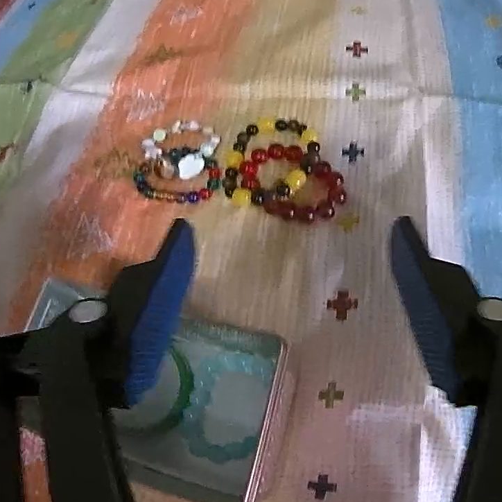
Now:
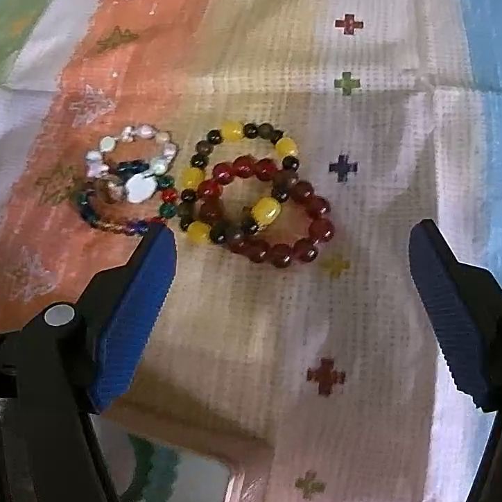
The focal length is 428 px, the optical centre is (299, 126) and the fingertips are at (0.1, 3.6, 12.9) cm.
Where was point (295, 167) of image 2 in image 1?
[317, 150]
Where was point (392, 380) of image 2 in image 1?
[395, 306]
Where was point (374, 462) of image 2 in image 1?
[383, 371]
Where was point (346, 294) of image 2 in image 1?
[357, 242]
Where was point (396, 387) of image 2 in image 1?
[398, 311]
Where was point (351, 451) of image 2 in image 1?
[363, 362]
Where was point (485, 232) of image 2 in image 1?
[462, 200]
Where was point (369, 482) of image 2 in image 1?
[380, 387]
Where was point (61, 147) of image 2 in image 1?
[115, 136]
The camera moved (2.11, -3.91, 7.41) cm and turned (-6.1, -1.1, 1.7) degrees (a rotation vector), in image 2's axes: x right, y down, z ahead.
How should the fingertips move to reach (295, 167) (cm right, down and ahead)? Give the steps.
Same point in image 1: (317, 150)
Lens distortion: small
Corrected for the turn = (317, 150) rotated by (6.1, 1.1, -1.7) degrees = (325, 104)
Parallax in y = 104 - 167 = -63 px
Pixels from centre = 104 - 126 = -22 px
Depth = (focal length * move down - pixels from centre * move ahead) / parallax = (428 * (-3.91) - (-22) * 7.41) / (-63) = (-1673.48 - (-163.02)) / (-63) = -1510.46 / (-63) = 24.0 cm
Right of the camera = (x - centre x) * depth / focal length = (295 - 299) * 24.0 / 428 = -0.2 cm
Down from the camera = (y - centre y) * depth / focal length = (167 - 126) * 24.0 / 428 = 2.3 cm
From the fingertips = (right, down, depth) - fingertips = (-0.2, 2.3, 24.0) - (0.1, 3.6, 12.9) = (-0.3, -1.3, 11.1) cm
Between the fingers? no
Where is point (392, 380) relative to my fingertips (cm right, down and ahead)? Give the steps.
Same point in image 1: (395, 306)
Lens distortion: too large to triangulate
Depth ~ 17.1 cm
Right of the camera ~ 4.3 cm
Down from the camera ~ 11.9 cm
From the fingertips = (right, down, depth) - fingertips = (4.3, 11.9, 17.1) - (0.1, 3.6, 12.9) = (4.2, 8.3, 4.2) cm
Between the fingers? no
